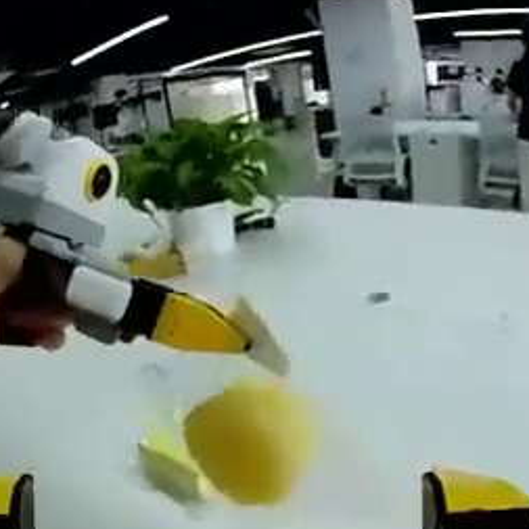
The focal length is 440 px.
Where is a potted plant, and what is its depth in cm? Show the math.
Position in the image: (197, 168)
Edge pixels: (167, 211), (248, 124)
Size in the image = √((248 − 167)² + (211 − 124)²) = 119 px
Actual size ≈ 26.7 cm
Depth = focal length × actual size / size in the image = 440 × 26.7 / 119 = 98.7 cm
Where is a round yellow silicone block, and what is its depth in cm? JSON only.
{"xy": [254, 433], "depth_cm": 22.4}
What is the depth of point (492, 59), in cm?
458.6
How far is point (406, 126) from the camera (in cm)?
314.6
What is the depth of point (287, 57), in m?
5.13
